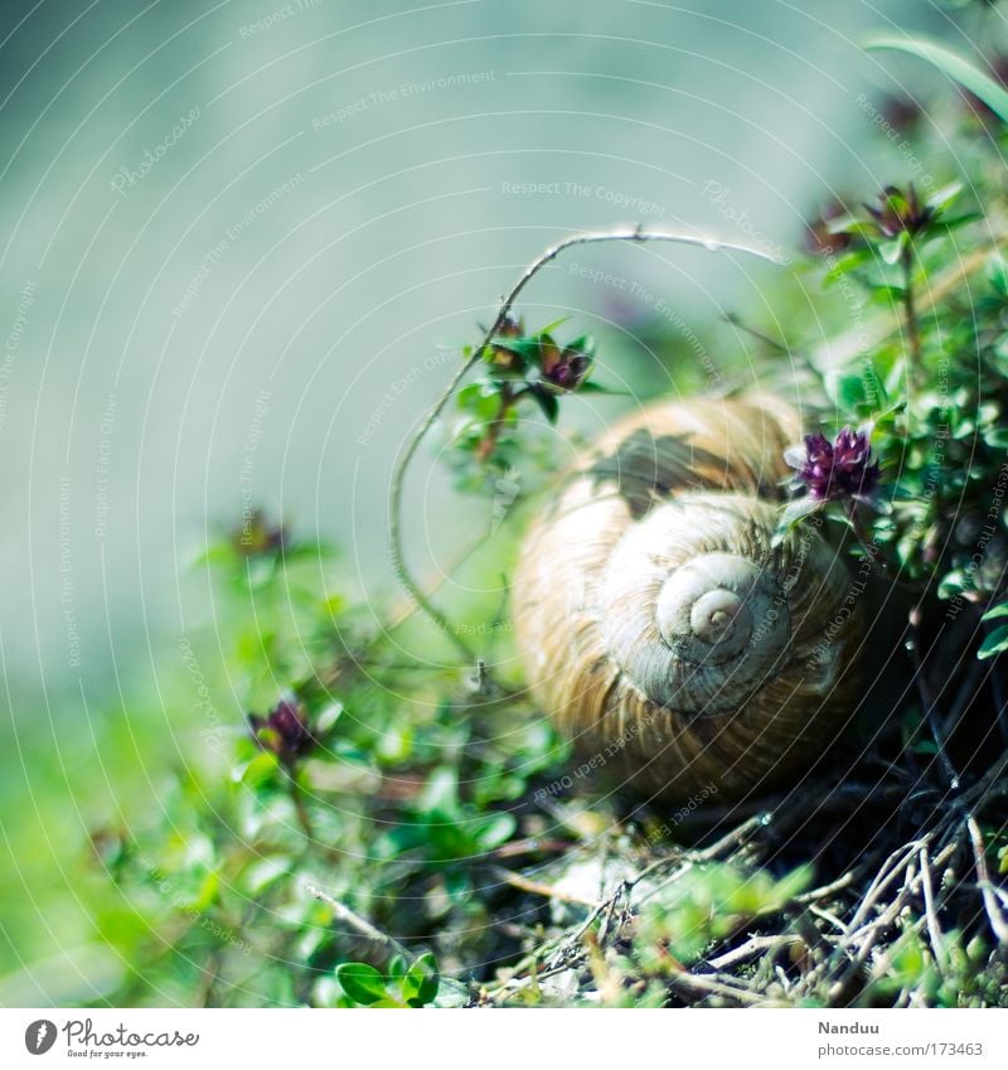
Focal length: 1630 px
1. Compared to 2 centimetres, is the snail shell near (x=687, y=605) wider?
yes
